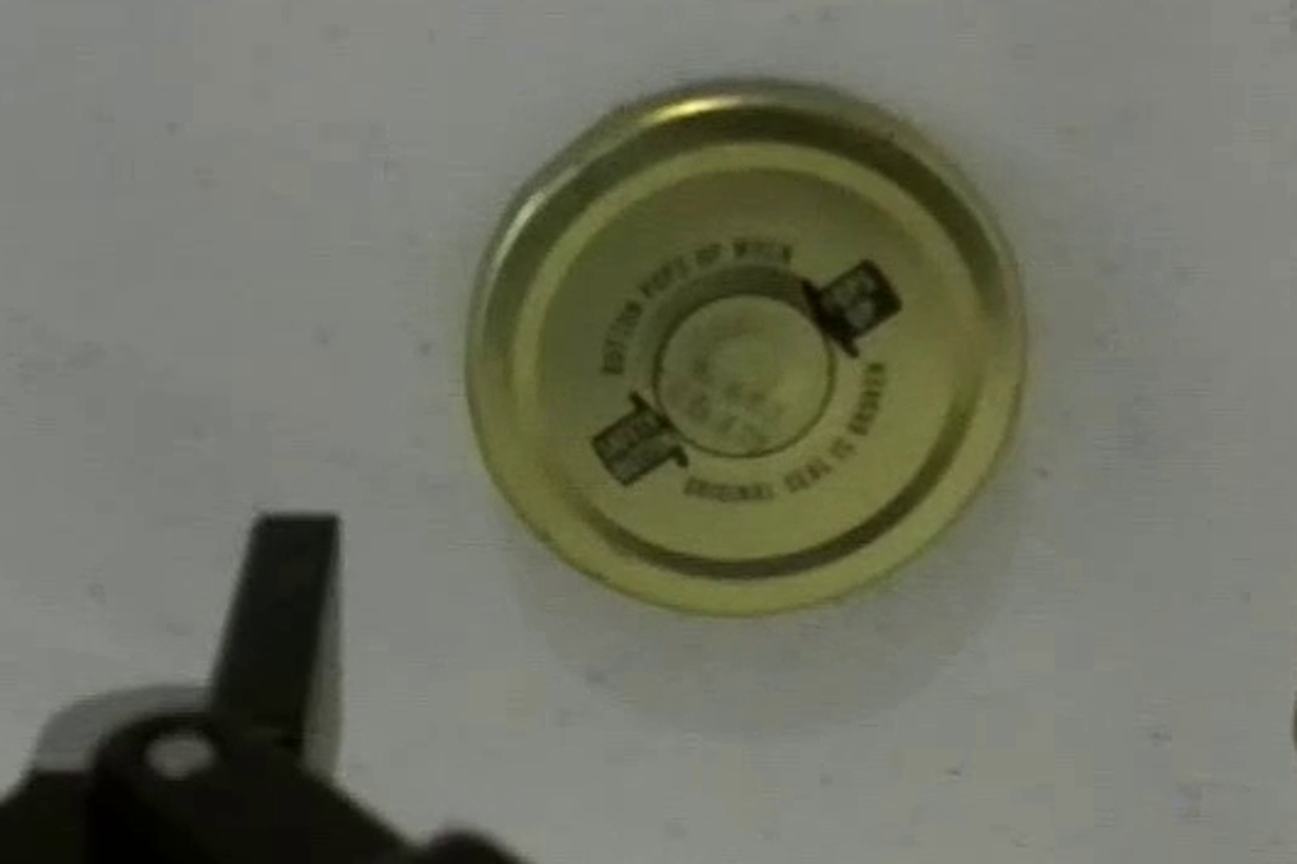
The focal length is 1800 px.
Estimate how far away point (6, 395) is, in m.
0.22
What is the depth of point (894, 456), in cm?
21.0
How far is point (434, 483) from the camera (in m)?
0.23
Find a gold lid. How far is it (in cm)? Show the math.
Location: (752, 331)
Edge pixels: (468, 347), (1024, 347)
Size in the image = 1024 - 468 = 556 px
Real size ≈ 6.4 cm
Depth = focal length · real size / size in the image = 1800 · 6.4 / 556 = 20.7 cm
